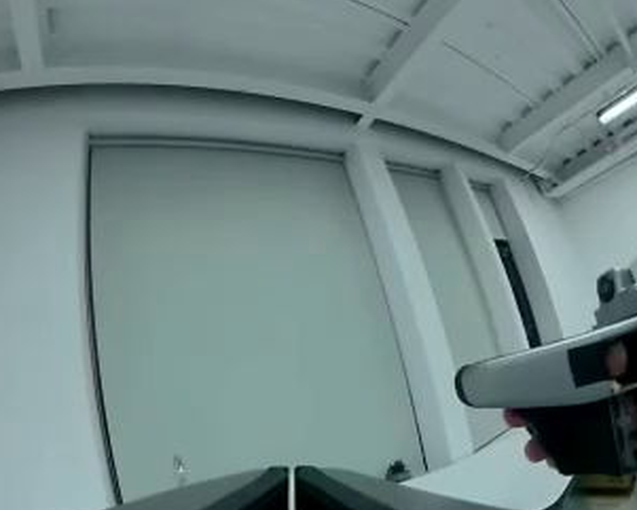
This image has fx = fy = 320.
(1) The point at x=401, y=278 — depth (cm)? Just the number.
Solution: 176.8
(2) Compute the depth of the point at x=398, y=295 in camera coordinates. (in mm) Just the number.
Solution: 1771
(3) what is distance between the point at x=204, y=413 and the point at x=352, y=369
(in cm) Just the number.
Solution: 75.8
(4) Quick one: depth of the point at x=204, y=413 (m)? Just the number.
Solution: 1.118
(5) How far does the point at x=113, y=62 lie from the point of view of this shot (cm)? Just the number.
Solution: 124.4
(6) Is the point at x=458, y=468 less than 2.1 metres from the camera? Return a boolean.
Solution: true
